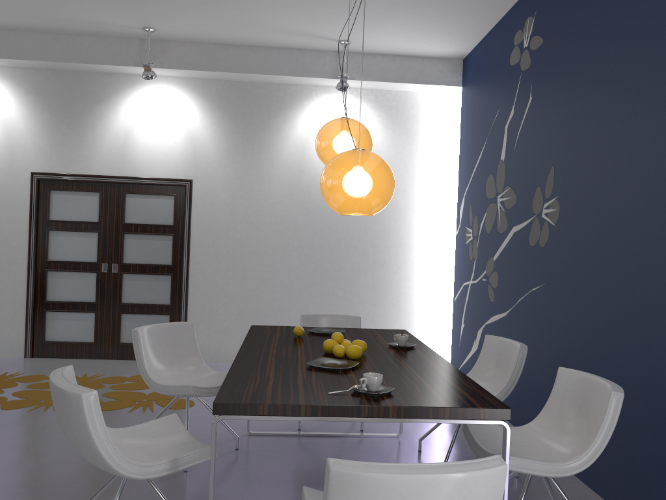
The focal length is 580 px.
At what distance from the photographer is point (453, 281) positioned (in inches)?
265

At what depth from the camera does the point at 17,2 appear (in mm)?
5310

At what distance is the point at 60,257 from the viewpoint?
6.44 metres

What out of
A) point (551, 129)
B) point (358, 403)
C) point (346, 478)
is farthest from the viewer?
point (551, 129)

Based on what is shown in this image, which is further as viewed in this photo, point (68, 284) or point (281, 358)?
point (68, 284)

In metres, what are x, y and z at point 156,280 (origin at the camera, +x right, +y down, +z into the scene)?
(-2.00, 0.35, 6.52)

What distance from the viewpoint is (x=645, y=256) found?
9.76ft

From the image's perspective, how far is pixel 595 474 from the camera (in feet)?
11.0

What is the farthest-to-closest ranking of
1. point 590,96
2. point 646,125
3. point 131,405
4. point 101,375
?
point 101,375 → point 131,405 → point 590,96 → point 646,125

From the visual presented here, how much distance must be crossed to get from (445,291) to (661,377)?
393cm

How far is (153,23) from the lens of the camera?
5.71 metres

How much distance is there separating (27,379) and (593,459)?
16.3 feet

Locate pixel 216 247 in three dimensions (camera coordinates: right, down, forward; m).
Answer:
(-1.32, -0.03, 6.53)

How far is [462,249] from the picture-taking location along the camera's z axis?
6171mm

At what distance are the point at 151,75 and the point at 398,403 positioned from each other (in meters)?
4.85

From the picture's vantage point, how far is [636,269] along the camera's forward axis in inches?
120

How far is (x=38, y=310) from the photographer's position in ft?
21.1

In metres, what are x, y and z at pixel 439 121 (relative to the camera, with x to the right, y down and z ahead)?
(1.24, -1.49, 6.70)

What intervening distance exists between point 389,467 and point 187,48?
224 inches

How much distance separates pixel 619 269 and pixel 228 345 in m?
4.46

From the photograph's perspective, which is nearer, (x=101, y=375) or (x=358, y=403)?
(x=358, y=403)

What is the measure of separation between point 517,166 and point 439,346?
2.70 meters

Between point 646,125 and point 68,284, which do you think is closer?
point 646,125
